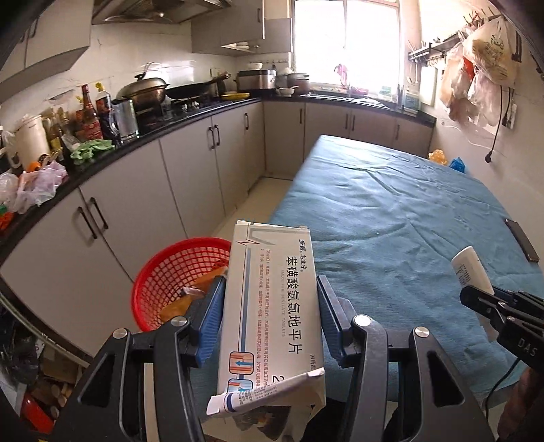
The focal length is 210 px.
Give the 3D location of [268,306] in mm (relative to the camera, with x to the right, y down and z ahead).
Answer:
(-1, 42, 102)

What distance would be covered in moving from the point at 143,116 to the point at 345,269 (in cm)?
116.0

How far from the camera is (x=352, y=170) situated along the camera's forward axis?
1.457ft

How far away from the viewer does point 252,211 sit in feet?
5.066

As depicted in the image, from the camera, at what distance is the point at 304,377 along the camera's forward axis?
70 millimetres

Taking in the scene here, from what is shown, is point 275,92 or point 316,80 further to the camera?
point 316,80

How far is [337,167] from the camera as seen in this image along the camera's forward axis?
451 millimetres

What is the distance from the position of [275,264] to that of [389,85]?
225.6 centimetres

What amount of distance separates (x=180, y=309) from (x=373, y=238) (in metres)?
0.327

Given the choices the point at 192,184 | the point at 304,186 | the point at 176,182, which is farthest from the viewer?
the point at 192,184

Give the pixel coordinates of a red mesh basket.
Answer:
[163,272]

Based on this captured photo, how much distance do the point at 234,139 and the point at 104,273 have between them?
1.096 metres

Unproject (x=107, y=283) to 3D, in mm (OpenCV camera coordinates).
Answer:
(-610, 215, 584)

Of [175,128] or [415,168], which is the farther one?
[175,128]

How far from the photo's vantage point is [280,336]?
0.304 feet

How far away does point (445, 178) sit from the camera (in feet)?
1.512

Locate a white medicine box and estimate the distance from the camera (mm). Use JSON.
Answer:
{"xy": [272, 306], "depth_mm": 103}

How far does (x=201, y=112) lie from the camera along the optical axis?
89.3 centimetres

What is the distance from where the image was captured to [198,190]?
1.054 metres
